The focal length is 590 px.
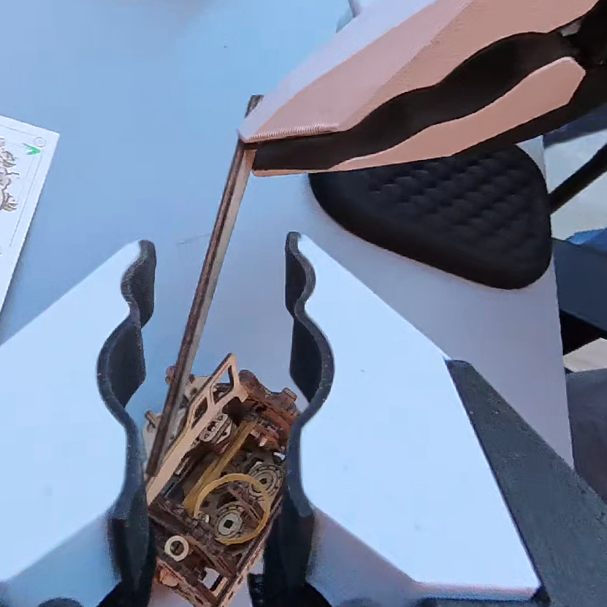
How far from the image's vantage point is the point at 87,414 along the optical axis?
8.1cm

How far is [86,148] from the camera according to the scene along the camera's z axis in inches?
12.76

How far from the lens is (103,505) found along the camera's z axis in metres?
0.069

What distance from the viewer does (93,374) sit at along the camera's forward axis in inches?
3.48

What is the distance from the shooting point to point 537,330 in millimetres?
420

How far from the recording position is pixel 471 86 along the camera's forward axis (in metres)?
0.176

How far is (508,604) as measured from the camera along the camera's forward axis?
0.216 feet

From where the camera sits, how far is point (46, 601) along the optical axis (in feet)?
0.205
